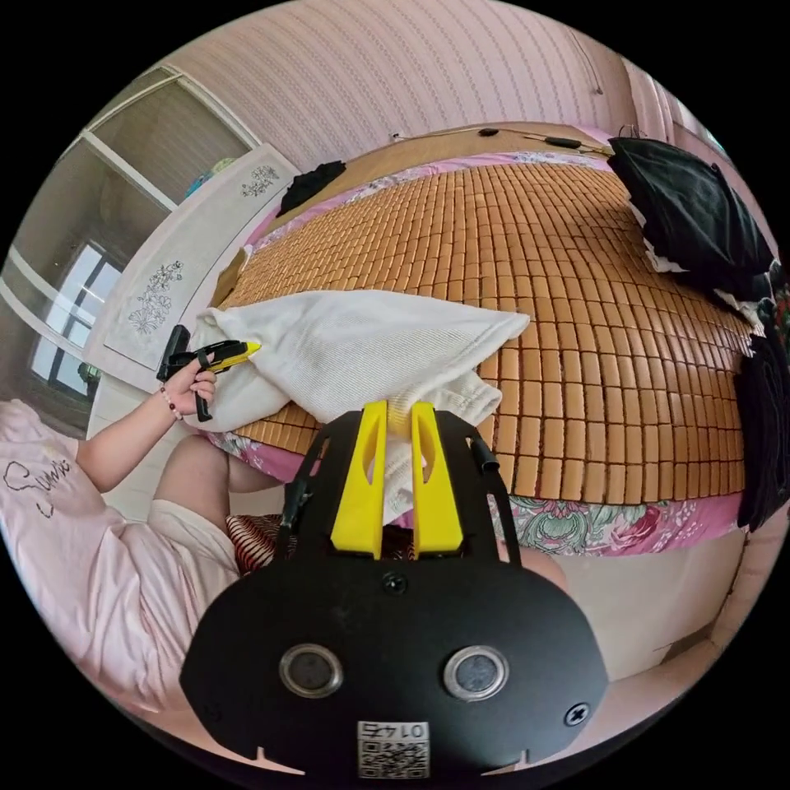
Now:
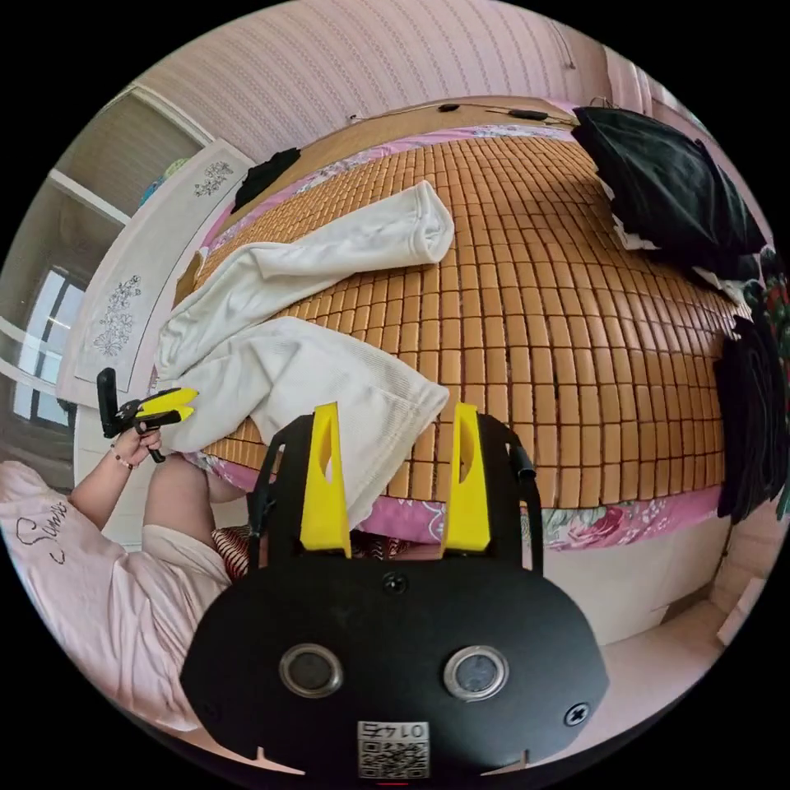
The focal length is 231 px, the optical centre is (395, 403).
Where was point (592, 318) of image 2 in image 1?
[631, 330]
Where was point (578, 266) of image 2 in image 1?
[616, 284]
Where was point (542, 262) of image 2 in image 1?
[586, 278]
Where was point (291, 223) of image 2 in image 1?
[344, 228]
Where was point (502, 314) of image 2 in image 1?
[554, 321]
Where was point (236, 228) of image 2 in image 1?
[283, 230]
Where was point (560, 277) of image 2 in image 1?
[602, 293]
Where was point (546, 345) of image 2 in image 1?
[593, 350]
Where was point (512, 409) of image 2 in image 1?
[565, 405]
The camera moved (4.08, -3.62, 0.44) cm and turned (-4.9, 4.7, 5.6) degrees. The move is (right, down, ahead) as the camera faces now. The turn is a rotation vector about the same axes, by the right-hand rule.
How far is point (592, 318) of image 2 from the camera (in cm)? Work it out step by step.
Same point in image 1: (631, 330)
Lens distortion: too large to triangulate
Depth ≈ 18.7 cm
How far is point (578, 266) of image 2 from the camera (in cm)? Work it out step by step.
Same point in image 1: (616, 284)
Lens distortion: too large to triangulate
Depth ≈ 20.1 cm
